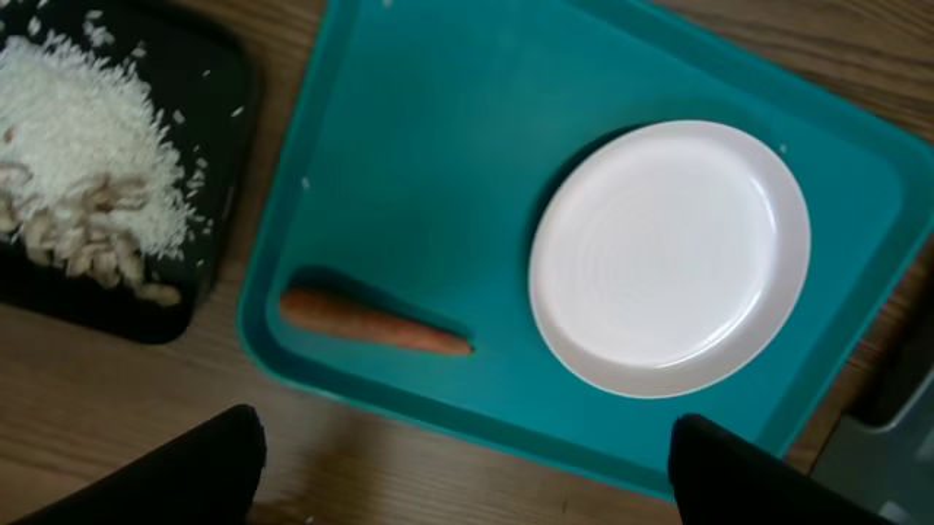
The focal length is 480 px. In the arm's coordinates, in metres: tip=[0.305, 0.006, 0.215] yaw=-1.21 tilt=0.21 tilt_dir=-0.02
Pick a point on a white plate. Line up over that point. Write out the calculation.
White plate: at (673, 247)
Where the gripper would land: (439, 228)
Offset right in the picture ≈ 0.157 m
Offset up in the picture ≈ -0.012 m
Picture right, in the arm's axes = (cos(yaw), sin(yaw)) = (cos(-1.21), sin(-1.21)) = (0.353, -0.936)
Picture up, in the arm's axes = (-sin(yaw), cos(yaw)) = (0.936, 0.353)
Move = offset right * picture right + offset up * picture up = 0.157 * (0.353, -0.936) + (-0.012) * (0.936, 0.353) = (0.044, -0.151) m
Target = tip + move = (0.305, 0.006) + (0.044, -0.151) = (0.349, -0.145) m
Distance to move = sqrt(0.044^2 + (-0.151)^2) = 0.157 m
Lined up before the move (within 0.02 m)? 0.157 >= 0.02, so no
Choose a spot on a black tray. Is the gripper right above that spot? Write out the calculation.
Black tray: at (193, 45)
Where the gripper would land: (439, 228)
Offset right in the picture ≈ -0.140 m
Offset up in the picture ≈ 0.106 m
Picture right, in the arm's axes = (cos(yaw), sin(yaw)) = (cos(-1.21), sin(-1.21)) = (0.353, -0.936)
Picture up, in the arm's axes = (-sin(yaw), cos(yaw)) = (0.936, 0.353)
Move = offset right * picture right + offset up * picture up = -0.140 * (0.353, -0.936) + 0.106 * (0.936, 0.353) = (0.050, 0.168) m
Target = tip + move = (0.305, 0.006) + (0.050, 0.168) = (0.355, 0.174) m
Distance to move = sqrt(0.050^2 + 0.168^2) = 0.175 m
Lined up (within 0.02 m)? 0.175 >= 0.02, so no
